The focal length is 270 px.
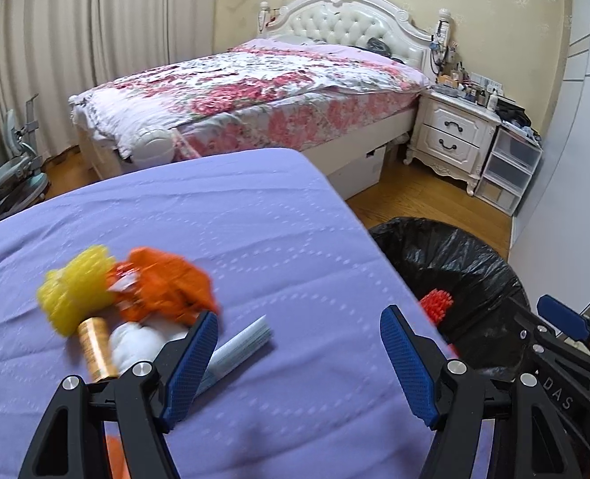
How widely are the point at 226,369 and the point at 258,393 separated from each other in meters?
0.024

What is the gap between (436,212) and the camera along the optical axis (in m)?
1.361

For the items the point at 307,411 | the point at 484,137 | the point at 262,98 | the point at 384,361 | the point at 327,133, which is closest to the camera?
the point at 307,411

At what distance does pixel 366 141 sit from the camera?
1.209m

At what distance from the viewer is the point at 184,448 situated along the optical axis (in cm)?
11.2

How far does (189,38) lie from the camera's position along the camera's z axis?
7.245 ft

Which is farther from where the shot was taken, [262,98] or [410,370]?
[262,98]

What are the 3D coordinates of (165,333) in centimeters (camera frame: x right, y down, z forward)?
(-8.2, 5.9, 15.2)

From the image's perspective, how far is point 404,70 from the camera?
4.251 ft

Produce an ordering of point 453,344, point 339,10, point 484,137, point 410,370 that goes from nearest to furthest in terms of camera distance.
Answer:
point 410,370
point 453,344
point 484,137
point 339,10

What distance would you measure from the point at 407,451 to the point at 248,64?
1.568 metres

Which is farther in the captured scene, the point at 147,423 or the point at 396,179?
the point at 396,179

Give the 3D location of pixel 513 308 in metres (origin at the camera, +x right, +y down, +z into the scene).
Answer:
(0.308, 0.096, 0.284)

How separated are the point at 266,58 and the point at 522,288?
5.832ft

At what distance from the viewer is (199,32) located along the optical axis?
88.56 inches

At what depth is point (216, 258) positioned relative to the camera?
220 millimetres

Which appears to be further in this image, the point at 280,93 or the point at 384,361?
the point at 280,93

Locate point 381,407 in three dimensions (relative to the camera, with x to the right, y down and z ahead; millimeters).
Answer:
(52, 100, 135)

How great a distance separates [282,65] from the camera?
1.168 meters

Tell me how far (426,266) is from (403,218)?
0.276 ft

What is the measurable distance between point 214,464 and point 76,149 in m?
2.993

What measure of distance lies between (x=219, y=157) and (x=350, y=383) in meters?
0.324

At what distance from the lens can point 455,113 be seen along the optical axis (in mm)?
1320
